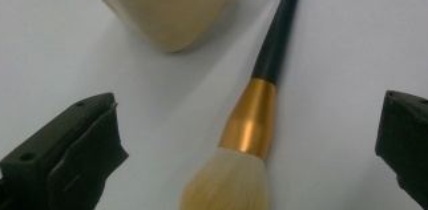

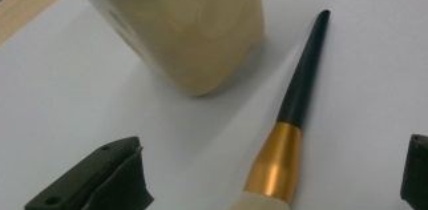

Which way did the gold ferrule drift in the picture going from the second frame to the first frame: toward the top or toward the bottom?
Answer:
toward the top
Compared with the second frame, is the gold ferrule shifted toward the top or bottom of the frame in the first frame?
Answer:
top
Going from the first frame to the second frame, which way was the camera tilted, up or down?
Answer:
up
